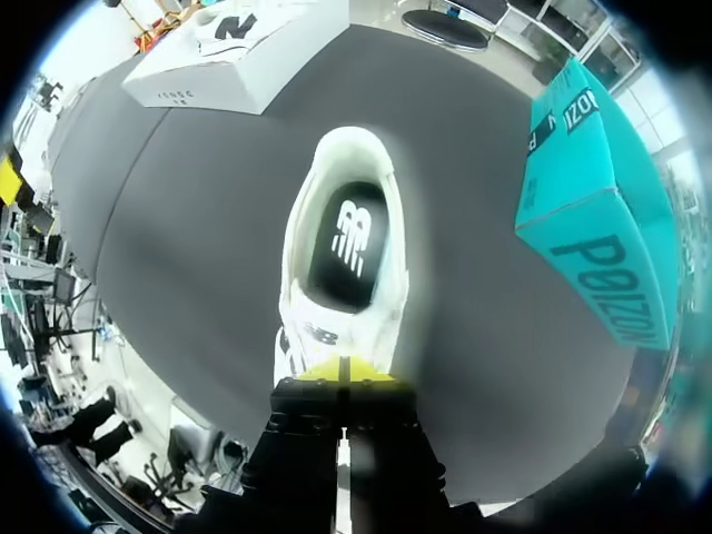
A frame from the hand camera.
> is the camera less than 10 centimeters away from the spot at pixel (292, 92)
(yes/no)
no
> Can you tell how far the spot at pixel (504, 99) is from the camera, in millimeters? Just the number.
244
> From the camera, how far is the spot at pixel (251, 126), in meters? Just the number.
0.253
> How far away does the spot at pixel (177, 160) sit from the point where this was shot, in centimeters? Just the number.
25.6
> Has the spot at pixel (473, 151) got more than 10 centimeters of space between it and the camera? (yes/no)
yes
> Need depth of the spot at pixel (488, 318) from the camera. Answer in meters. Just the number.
0.225
